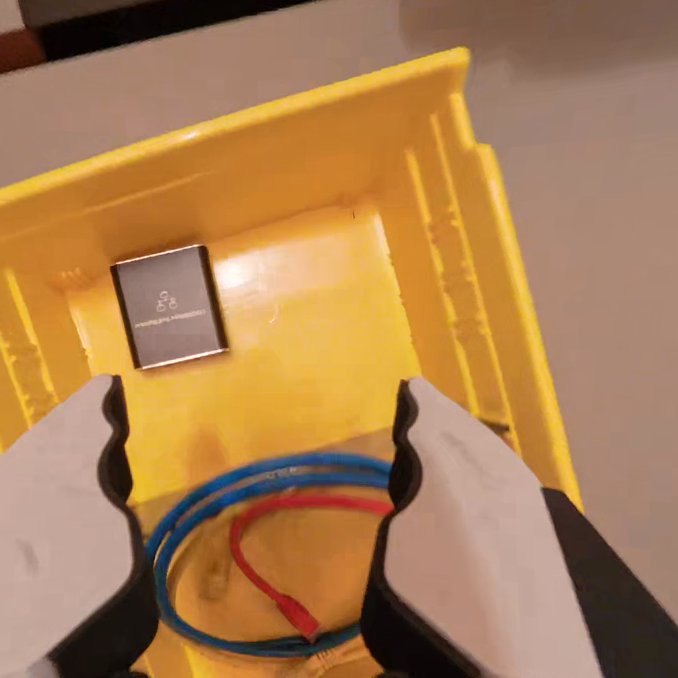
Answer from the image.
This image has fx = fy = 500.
Question: What distance separates point 68,375 from the camera?
a. 8.1 cm
b. 24.1 cm
c. 41.4 cm
d. 14.0 cm
Answer: b.

Question: Point 403,362: less than 13 cm from camera?
a. Yes
b. No
Answer: b.

Question: Which of these is closer to the viewer: point 449,531 or point 616,114?
a. point 616,114
b. point 449,531
Answer: b.

Question: Of point 486,244 and point 256,603, which has the smaller depth?
a. point 256,603
b. point 486,244
Answer: b.

Question: I want to know how far point 127,39 is from the camera.
a. 10.9 cm
b. 18.0 cm
c. 30.0 cm
Answer: c.

Question: Say how far point 616,114 is from point 127,39.
a. 138.4 cm
b. 27.7 cm
c. 47.4 cm
d. 81.0 cm
Answer: b.

